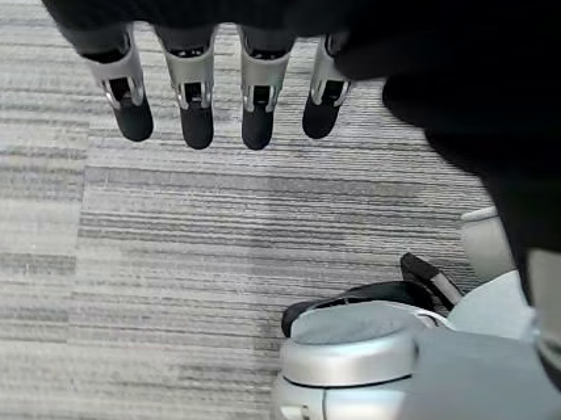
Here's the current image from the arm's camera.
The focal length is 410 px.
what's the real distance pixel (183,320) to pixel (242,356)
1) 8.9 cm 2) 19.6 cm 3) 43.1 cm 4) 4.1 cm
1) 8.9 cm

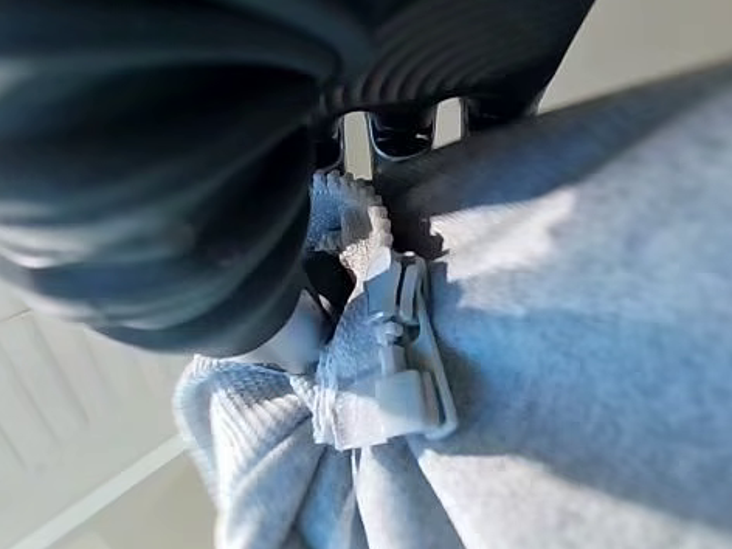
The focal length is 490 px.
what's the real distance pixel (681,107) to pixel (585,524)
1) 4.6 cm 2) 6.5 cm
2) 6.5 cm

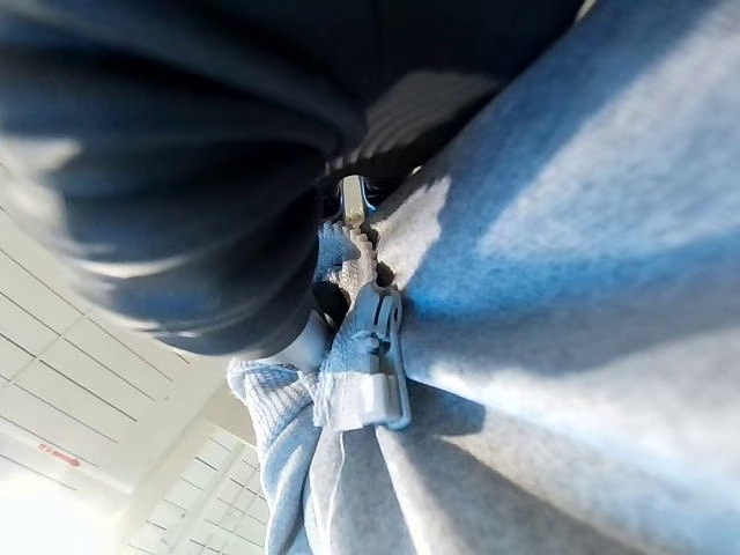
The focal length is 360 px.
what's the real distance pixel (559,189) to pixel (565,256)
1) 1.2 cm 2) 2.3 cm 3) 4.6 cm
1) 1.2 cm

